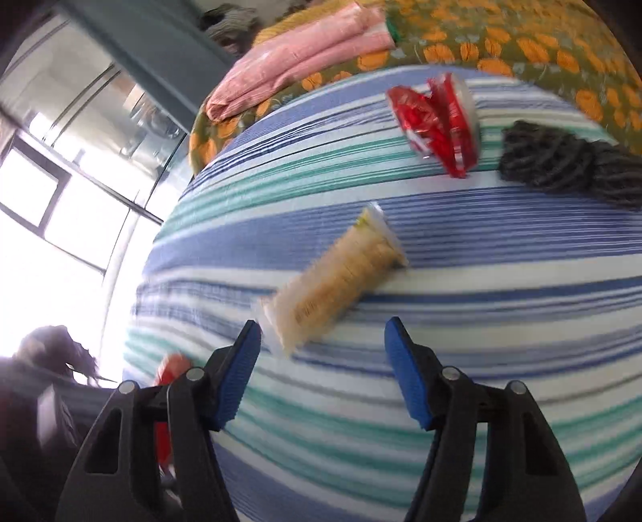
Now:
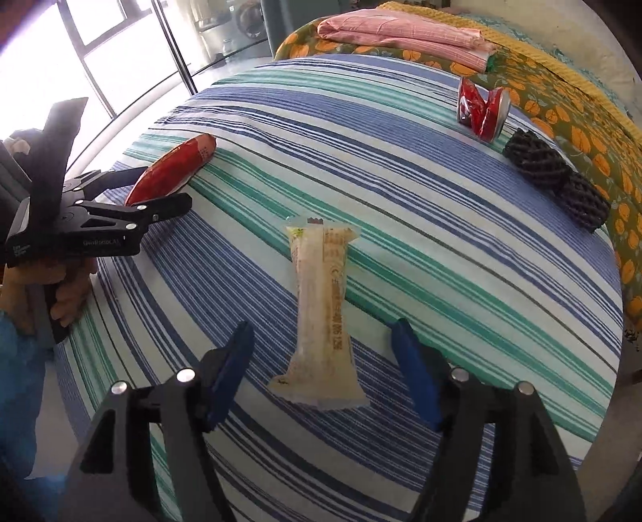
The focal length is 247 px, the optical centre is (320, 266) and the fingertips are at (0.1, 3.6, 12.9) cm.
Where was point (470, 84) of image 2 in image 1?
[405, 99]
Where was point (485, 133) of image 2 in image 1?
[466, 163]
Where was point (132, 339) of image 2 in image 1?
out of view
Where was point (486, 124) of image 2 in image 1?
[460, 151]
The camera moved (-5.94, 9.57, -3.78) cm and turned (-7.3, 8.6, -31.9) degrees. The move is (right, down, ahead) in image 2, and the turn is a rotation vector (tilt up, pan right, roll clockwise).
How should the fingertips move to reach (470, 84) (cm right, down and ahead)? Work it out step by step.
Match in image 1: (405, 99)
Lens distortion: too large to triangulate
Estimated depth ≈ 15.5 cm
Right of the camera ≈ 14.4 cm
Down from the camera ≈ -17.4 cm
From the fingertips = (right, down, depth) - fingertips = (14.4, -17.4, 15.5) - (0.1, 3.6, 12.9) = (14.3, -21.0, 2.6) cm
Between the fingers? no
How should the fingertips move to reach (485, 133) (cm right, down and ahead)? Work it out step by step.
Match in image 1: (466, 163)
Lens distortion: too large to triangulate
Estimated depth ≈ 15.9 cm
Right of the camera ≈ 14.7 cm
Down from the camera ≈ -11.7 cm
From the fingertips = (right, down, depth) - fingertips = (14.7, -11.7, 15.9) - (0.1, 3.6, 12.9) = (14.6, -15.3, 3.0) cm
Between the fingers? no
